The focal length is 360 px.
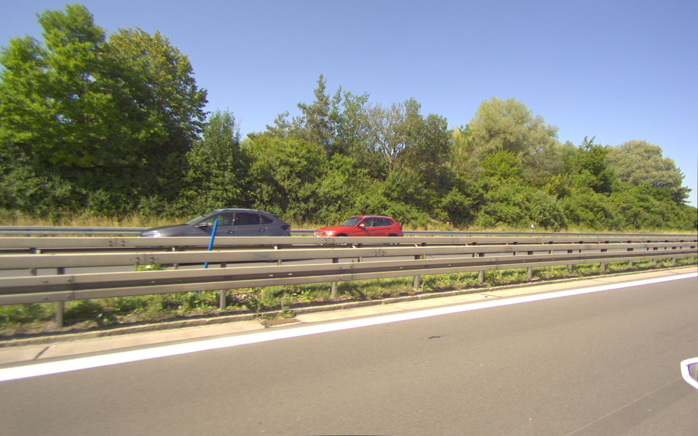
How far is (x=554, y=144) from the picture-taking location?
163 feet

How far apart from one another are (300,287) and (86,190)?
18.7m

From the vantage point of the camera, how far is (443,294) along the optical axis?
7608 millimetres

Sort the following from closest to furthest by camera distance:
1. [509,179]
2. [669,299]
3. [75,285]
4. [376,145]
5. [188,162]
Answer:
[75,285] < [669,299] < [188,162] < [376,145] < [509,179]

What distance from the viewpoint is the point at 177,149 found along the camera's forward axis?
885 inches

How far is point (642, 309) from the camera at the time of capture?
21.2 ft

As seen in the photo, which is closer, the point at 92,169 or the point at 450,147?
the point at 92,169

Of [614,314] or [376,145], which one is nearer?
[614,314]

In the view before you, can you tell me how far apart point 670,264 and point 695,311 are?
34.1ft

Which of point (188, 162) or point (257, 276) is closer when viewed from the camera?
point (257, 276)

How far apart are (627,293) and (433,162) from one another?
2960cm

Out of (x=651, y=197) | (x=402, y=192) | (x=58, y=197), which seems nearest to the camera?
(x=58, y=197)

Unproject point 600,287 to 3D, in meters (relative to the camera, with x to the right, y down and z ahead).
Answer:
(5.95, 1.55, 8.58)

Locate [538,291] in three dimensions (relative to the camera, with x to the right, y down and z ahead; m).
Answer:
(4.09, 1.49, 7.86)

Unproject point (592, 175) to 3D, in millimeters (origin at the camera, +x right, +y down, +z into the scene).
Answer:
(36425, -6630, 54264)

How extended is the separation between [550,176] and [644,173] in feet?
123

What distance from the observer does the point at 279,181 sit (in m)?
25.7

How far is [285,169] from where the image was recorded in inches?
1035

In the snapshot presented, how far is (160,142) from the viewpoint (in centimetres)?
2392

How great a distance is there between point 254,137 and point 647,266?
82.8ft

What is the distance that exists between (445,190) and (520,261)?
26.4m

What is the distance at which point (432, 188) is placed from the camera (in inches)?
1376

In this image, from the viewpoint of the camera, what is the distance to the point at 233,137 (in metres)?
24.6
